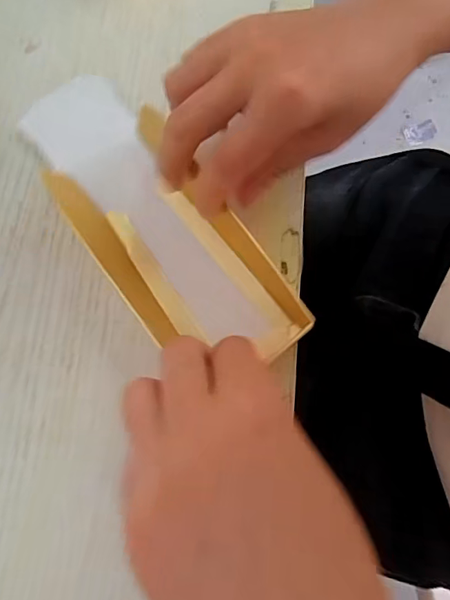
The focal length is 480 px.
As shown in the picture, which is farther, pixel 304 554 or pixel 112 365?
pixel 112 365

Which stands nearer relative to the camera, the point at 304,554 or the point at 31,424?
the point at 304,554

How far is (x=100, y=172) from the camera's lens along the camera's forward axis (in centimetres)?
25.1

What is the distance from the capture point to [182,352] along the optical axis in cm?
18.8

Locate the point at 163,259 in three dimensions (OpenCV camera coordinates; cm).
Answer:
(-3.0, -2.3, 24.7)

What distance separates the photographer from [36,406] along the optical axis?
24.1 cm

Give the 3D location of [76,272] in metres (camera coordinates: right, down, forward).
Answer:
(-0.074, -0.017, 0.250)

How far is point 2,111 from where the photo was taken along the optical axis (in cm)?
26.0

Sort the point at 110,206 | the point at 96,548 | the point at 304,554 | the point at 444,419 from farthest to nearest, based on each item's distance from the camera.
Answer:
1. the point at 444,419
2. the point at 110,206
3. the point at 96,548
4. the point at 304,554

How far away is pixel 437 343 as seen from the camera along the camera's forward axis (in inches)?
13.04

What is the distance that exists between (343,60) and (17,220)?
7.12 inches

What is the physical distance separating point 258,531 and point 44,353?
0.457 ft

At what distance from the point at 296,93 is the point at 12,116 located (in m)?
0.168

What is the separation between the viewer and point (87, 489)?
0.231 m

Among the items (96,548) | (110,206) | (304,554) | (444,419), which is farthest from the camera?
(444,419)

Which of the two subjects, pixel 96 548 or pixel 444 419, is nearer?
pixel 96 548

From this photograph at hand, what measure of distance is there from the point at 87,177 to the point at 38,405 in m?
0.112

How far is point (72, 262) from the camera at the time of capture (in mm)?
251

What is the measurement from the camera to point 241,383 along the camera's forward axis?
166mm

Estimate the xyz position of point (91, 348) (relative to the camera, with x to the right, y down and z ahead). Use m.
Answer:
(-0.063, 0.020, 0.243)

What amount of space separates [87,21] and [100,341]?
186 mm

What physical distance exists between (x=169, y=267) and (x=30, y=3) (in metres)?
0.185

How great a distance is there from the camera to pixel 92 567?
0.226 metres
